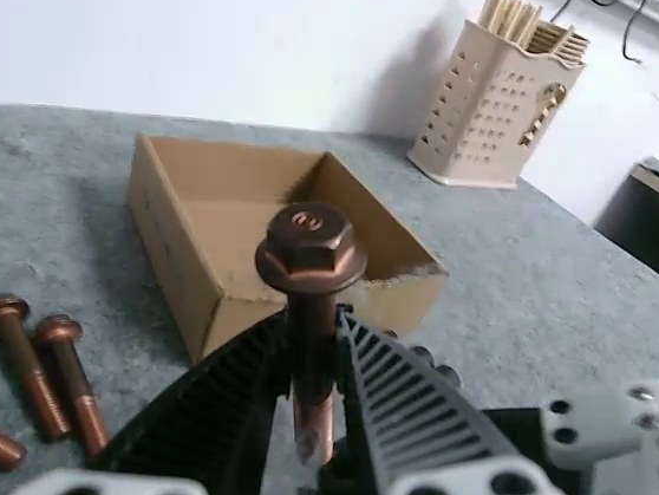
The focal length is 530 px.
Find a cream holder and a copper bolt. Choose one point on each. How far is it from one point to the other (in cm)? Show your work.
Cream holder: pixel (496, 112), depth ≈ 59.0 cm
Copper bolt: pixel (310, 254), depth ≈ 10.1 cm
Offset in the image plane ≈ 23.7 cm
Depth offset = 59.0 - 10.1 = 48.9 cm
Distance = √(offset in the image plane² + depth offset²) = √(23.7² + 48.9²) = 54.3 cm
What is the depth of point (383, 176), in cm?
58.5
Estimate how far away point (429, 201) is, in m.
0.572
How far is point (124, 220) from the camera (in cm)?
35.4
